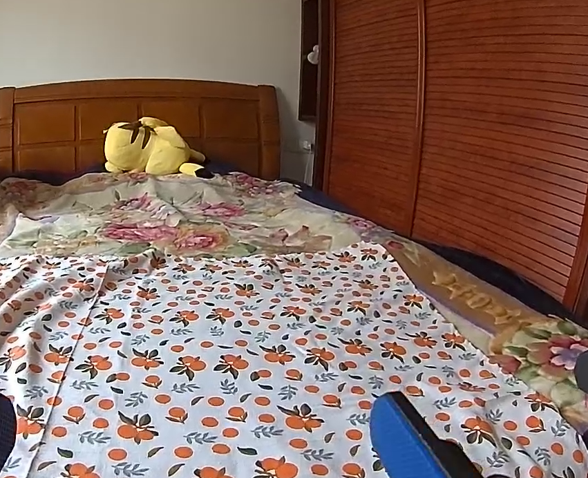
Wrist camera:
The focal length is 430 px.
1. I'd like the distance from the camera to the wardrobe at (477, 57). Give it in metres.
1.095
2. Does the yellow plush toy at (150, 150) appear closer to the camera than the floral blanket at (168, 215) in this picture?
No.
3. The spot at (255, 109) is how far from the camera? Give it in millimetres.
2248
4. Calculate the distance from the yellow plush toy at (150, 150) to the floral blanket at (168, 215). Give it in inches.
24.6
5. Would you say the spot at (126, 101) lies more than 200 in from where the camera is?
No.
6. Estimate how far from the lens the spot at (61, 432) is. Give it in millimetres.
389
